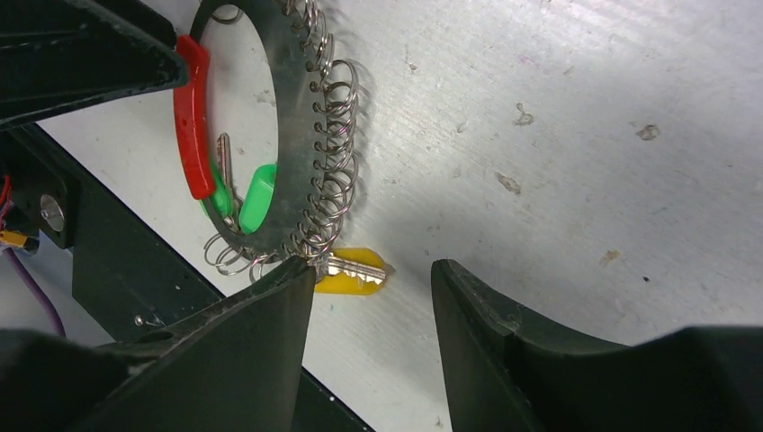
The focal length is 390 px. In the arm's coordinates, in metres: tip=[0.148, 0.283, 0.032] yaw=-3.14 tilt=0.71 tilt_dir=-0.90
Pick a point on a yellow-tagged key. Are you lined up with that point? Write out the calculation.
Yellow-tagged key: at (354, 274)
Spot straight below the gripper: (399, 239)
Gap right in the image: about -0.022 m
Gap up in the image: about -0.020 m
Image right, in the arm's axes = (cos(yaw), sin(yaw)) = (cos(-3.14), sin(-3.14)) = (-1.000, -0.002)
Image up, in the arm's axes = (-sin(yaw), cos(yaw)) = (0.002, -1.000)
Move = gap right * image right + gap up * image up = -0.022 * (-1.000, -0.002) + (-0.020) * (0.002, -1.000) = (0.022, 0.020) m
Target = tip + move = (0.148, 0.283) + (0.022, 0.020) = (0.170, 0.303) m
Length of the move = sqrt(0.022^2 + 0.020^2) = 0.030 m
Lined up (within 0.02 m)? 0.030 >= 0.02, so no
